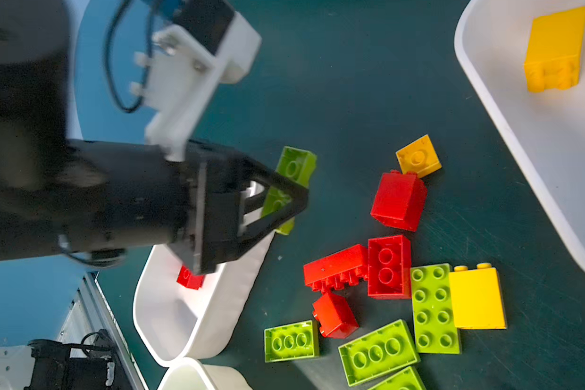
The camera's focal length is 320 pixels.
Looking from the camera, where would a wedge on the lime oblong brick near [290, 341] stop it from drifting sideways into the yellow lego near [557, 30], left or right? Format: JSON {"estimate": "right"}
Would choosing the yellow lego near [557, 30] be an error if the request was for whichever of the yellow lego near [557, 30] and the lime green lego near [375, 354] is further left in the image? Format: JSON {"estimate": "yes"}
